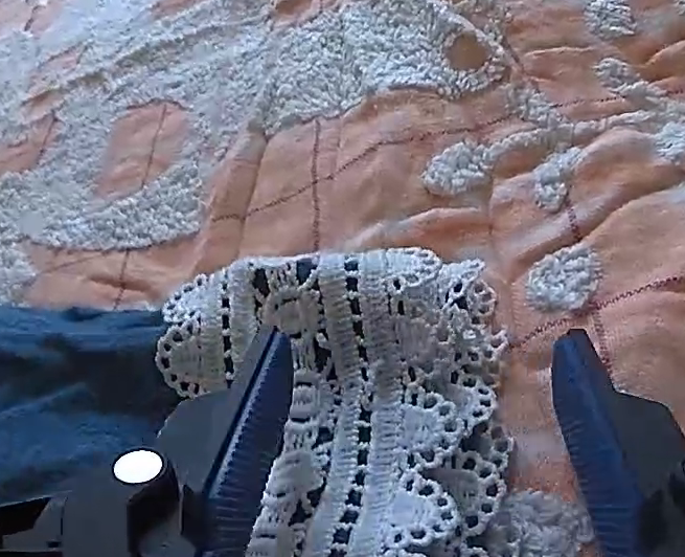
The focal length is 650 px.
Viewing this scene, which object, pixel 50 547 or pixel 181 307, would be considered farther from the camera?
pixel 181 307

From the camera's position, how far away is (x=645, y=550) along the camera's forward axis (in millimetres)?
68

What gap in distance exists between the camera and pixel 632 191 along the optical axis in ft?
0.494

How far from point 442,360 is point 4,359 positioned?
14.9 cm

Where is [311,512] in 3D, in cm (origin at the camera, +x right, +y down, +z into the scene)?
(-0.7, 4.6, 12.1)

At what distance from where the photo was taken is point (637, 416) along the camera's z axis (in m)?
0.088

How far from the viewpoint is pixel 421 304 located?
0.445 feet

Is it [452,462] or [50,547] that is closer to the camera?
[50,547]

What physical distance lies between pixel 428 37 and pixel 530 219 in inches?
3.47

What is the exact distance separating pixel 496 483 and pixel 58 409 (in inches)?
5.08

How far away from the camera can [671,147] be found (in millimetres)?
152

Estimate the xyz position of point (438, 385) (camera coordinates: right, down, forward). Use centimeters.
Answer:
(2.0, 2.3, 13.3)

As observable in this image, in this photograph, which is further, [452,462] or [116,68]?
[116,68]

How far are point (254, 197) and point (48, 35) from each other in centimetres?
28.1

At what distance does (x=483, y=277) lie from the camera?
0.511 ft

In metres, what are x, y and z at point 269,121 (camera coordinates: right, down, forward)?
(-0.027, -0.056, 0.226)

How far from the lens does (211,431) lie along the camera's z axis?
0.304 ft

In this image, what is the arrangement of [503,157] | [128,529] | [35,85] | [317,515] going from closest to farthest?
[128,529]
[317,515]
[503,157]
[35,85]

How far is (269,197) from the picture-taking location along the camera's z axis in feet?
0.673

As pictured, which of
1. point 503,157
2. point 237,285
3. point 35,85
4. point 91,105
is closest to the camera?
point 237,285

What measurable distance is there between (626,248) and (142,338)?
0.129 metres

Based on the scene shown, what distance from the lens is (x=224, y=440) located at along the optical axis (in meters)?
0.091

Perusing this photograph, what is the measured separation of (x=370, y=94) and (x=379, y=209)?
48 millimetres
